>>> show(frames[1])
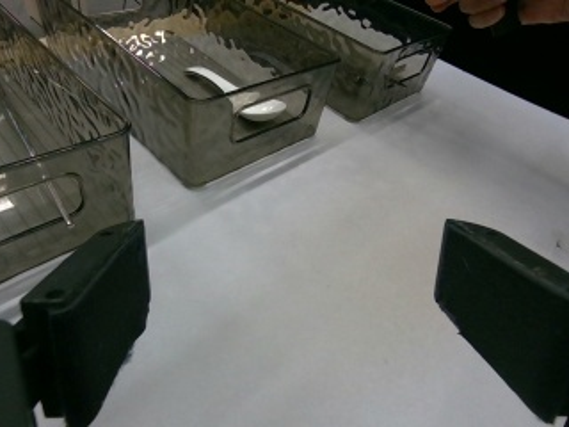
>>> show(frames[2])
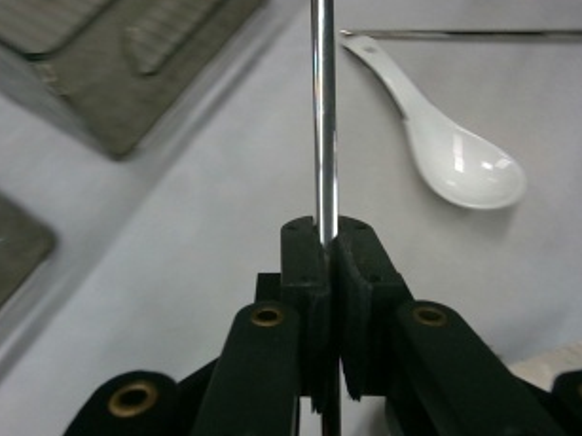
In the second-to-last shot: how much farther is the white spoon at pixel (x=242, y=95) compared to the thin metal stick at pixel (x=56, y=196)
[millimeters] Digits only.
59
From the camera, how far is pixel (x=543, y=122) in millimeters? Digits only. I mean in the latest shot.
227
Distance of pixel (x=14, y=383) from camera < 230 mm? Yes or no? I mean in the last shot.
Yes
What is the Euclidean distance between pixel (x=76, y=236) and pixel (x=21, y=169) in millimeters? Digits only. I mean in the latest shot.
54
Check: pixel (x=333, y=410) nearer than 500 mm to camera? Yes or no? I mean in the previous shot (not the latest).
Yes
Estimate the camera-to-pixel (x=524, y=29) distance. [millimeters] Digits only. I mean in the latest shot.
253
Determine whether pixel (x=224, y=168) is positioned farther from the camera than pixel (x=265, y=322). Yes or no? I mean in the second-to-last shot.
Yes
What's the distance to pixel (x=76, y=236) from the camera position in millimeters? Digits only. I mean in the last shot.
206
